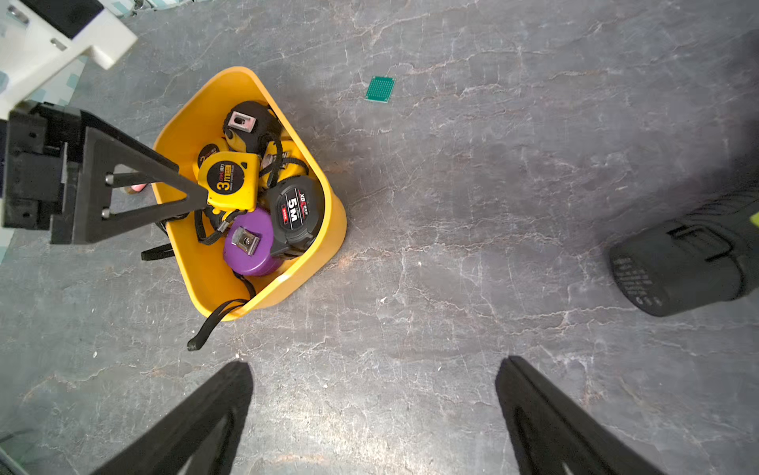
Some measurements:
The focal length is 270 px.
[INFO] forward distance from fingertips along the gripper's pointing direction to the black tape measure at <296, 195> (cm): 18.9
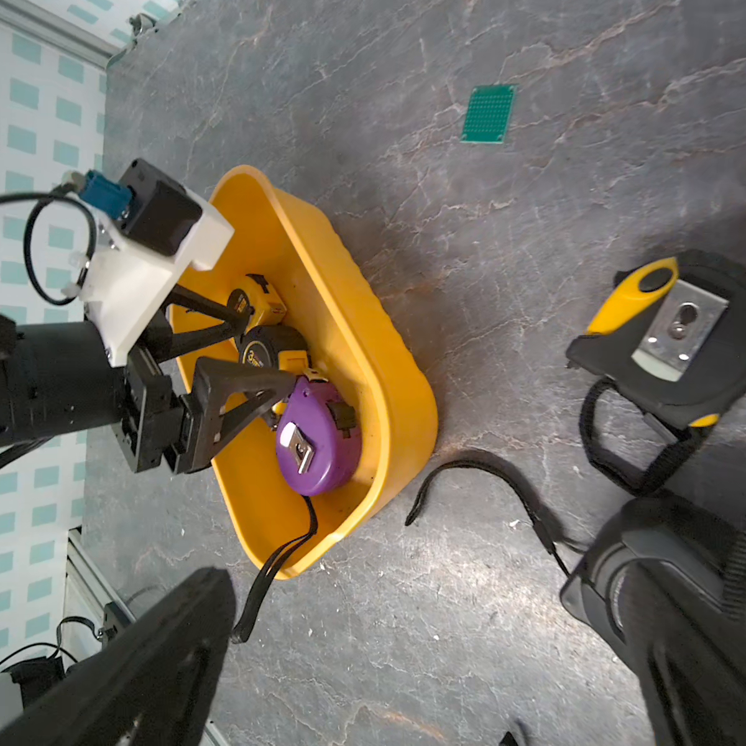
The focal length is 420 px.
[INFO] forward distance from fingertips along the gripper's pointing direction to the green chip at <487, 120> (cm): 21.9
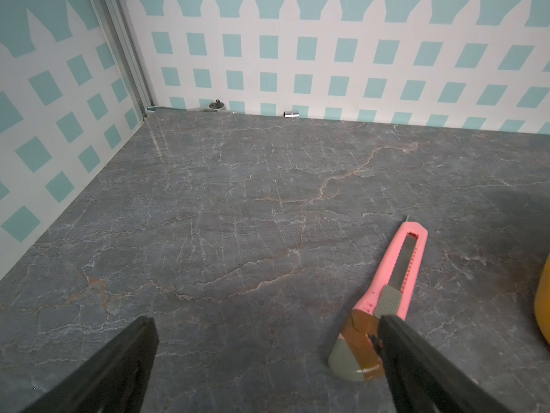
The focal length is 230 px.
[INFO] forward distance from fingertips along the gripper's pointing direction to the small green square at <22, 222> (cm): 16.7
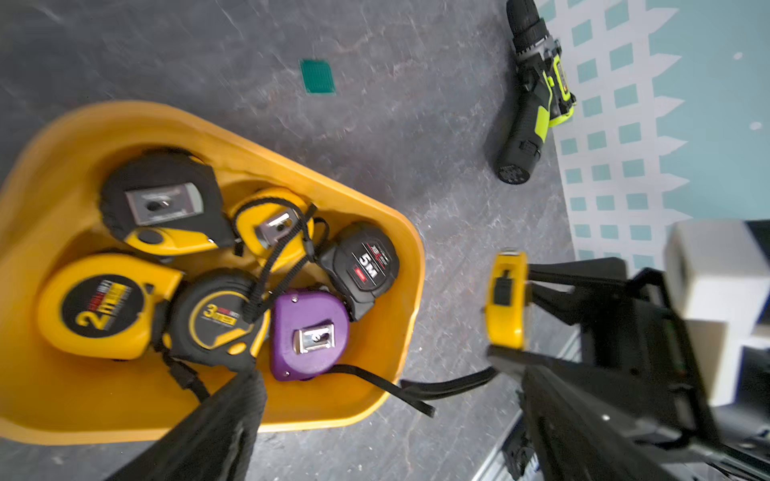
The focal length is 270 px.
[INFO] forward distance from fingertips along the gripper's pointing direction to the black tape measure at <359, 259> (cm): 14.3
